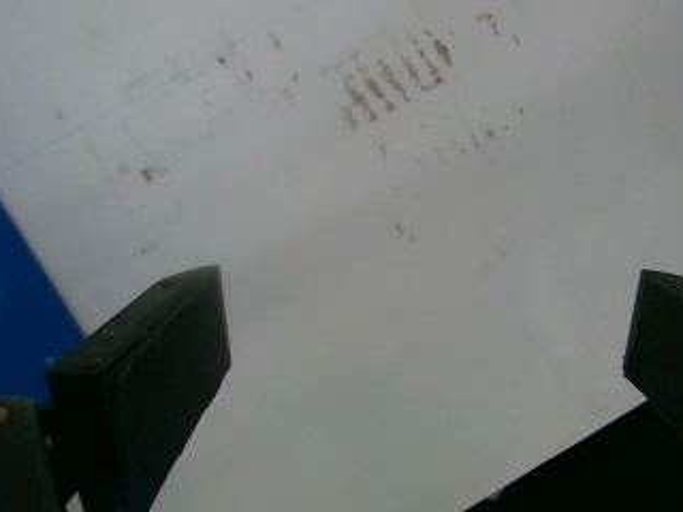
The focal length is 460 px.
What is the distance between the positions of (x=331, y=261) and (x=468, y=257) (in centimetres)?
7.9

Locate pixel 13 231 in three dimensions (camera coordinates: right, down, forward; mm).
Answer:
(-177, -13, 265)

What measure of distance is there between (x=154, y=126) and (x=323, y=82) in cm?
9.8

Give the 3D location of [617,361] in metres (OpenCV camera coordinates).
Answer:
(0.165, 0.063, 0.262)

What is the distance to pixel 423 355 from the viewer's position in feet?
0.87

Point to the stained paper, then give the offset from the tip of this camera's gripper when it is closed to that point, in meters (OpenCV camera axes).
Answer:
(395, 246), offset (0.013, -0.013, 0.152)

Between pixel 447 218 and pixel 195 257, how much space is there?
0.14 meters

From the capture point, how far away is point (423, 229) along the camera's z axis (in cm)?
26.4

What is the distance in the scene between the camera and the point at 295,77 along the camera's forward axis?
0.27m

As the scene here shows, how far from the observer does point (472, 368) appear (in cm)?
26.5

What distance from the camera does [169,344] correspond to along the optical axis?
79 millimetres

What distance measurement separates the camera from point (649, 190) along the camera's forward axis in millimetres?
260

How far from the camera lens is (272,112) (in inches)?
10.44

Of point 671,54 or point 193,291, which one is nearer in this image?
point 193,291

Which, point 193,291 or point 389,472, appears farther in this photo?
point 389,472

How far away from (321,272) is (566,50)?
193mm

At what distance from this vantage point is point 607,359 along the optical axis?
10.34 inches
